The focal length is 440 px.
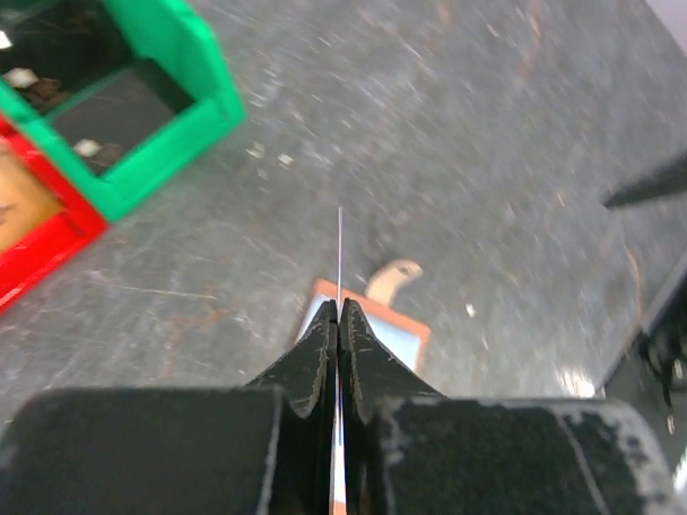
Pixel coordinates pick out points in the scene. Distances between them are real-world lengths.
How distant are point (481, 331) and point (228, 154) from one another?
0.259 metres

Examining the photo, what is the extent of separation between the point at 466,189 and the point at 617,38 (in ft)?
0.982

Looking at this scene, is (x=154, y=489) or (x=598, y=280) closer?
(x=154, y=489)

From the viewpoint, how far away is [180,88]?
328 mm

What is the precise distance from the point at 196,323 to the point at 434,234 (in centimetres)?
21.0

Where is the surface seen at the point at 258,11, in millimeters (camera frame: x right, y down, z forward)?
(-72, -207, 369)

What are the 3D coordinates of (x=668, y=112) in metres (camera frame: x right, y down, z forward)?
(0.384, -0.172, 0.515)

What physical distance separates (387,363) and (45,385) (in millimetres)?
281

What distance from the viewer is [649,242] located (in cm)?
47.1

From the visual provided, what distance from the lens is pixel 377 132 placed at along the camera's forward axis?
38.7 cm

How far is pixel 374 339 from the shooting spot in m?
0.109

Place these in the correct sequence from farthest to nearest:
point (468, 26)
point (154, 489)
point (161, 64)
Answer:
point (468, 26)
point (161, 64)
point (154, 489)

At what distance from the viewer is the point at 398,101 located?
0.398 m

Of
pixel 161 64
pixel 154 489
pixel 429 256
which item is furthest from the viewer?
pixel 429 256

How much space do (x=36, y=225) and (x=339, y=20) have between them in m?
0.294

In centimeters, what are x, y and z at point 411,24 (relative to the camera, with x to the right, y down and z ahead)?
(6.5, -22.2, 41.7)

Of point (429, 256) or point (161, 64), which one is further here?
point (429, 256)

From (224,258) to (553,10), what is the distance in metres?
0.447

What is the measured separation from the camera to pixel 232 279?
32.8 centimetres

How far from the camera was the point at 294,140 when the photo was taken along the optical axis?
361mm

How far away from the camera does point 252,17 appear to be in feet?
1.203

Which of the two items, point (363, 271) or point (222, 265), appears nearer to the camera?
point (222, 265)

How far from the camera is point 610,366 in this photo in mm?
428
